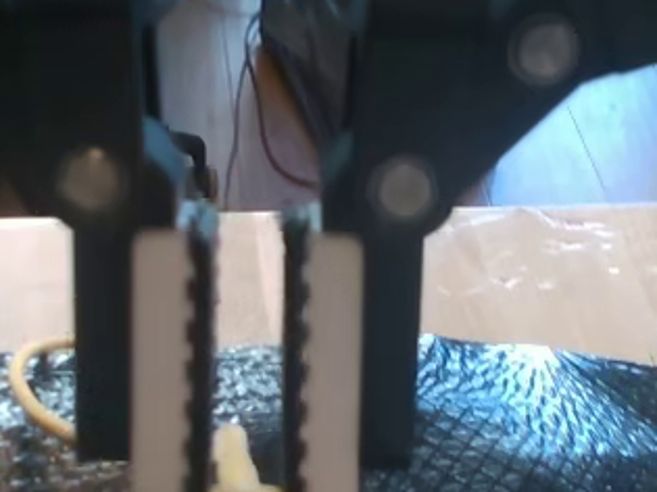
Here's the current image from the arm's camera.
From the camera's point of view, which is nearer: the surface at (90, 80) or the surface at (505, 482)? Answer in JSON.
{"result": "surface at (90, 80)"}
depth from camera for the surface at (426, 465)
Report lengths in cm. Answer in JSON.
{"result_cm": 49.9}
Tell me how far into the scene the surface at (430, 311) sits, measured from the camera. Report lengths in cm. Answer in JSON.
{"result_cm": 68.5}
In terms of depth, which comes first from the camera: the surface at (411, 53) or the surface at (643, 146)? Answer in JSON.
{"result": "surface at (411, 53)"}
